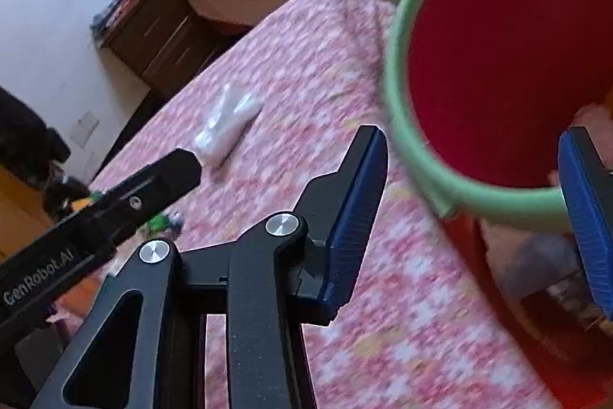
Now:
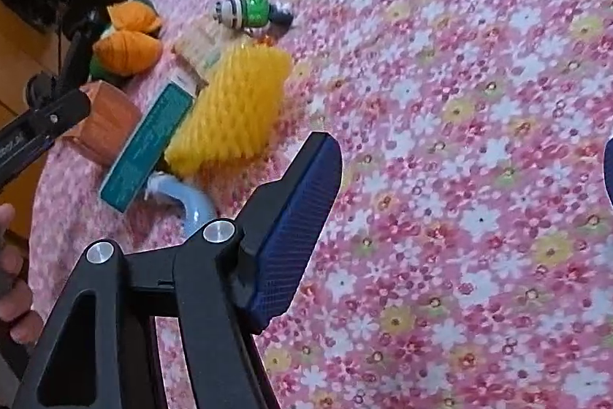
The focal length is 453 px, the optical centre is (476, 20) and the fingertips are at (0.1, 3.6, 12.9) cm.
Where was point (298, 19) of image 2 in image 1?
[185, 226]
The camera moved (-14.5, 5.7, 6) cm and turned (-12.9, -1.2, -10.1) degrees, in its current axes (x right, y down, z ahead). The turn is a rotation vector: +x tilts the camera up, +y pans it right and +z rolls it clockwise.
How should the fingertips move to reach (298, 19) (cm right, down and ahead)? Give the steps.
Match in image 1: (185, 226)
Lens distortion: too large to triangulate
Depth by eye ≈ 25.4 cm
Right of the camera ≈ -10.6 cm
Down from the camera ≈ -0.1 cm
From the fingertips = (right, down, depth) - fingertips = (-10.6, -0.1, 25.4) - (0.1, 3.6, 12.9) = (-10.7, -3.7, 12.5) cm
Between the fingers? no
